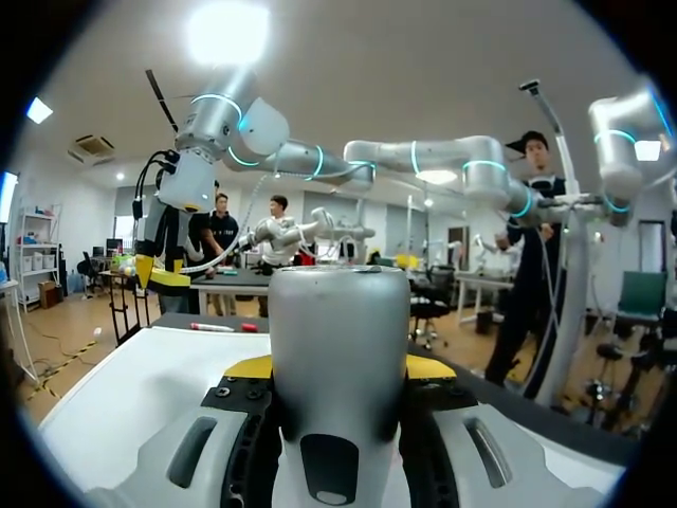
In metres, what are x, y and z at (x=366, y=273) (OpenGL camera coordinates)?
(0.007, -0.004, -0.070)

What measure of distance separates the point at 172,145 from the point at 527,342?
232.78 inches

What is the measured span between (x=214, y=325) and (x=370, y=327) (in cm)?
58.1

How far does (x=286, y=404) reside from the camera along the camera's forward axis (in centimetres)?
7.0

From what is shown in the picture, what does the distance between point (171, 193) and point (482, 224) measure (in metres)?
5.46

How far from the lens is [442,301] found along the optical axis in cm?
244.1

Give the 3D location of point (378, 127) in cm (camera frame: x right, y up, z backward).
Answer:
(45.2, 176.7, -255.1)

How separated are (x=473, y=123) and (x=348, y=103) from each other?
1530 mm

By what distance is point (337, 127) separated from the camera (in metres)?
2.61

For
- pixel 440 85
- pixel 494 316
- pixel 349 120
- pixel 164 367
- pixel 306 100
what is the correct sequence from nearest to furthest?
pixel 164 367 → pixel 440 85 → pixel 306 100 → pixel 349 120 → pixel 494 316

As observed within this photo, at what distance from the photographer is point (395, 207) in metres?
4.87

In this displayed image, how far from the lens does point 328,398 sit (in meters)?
0.07

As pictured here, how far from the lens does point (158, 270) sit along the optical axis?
0.25m

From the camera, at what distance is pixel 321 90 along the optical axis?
184.4 centimetres

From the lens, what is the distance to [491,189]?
45.9 centimetres

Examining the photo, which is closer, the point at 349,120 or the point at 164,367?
the point at 164,367

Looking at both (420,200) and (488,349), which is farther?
(420,200)

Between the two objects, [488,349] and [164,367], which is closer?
[164,367]

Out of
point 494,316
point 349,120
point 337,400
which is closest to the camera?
point 337,400

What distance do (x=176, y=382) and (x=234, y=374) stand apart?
0.28 metres

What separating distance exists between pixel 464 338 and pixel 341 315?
120.16 inches

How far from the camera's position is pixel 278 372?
7.2 centimetres

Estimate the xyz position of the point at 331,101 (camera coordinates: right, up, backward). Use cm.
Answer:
(-13.6, 179.4, -203.5)
